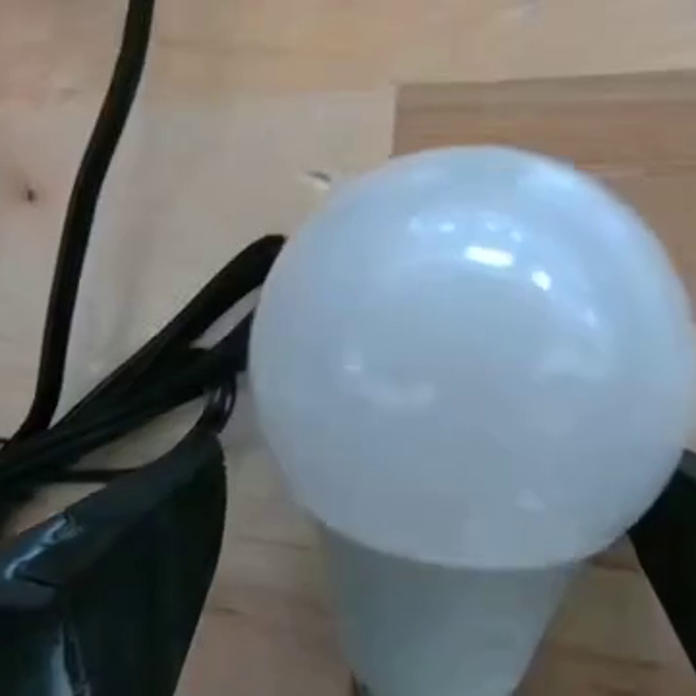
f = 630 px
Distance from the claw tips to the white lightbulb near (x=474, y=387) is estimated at 1.7 inches.
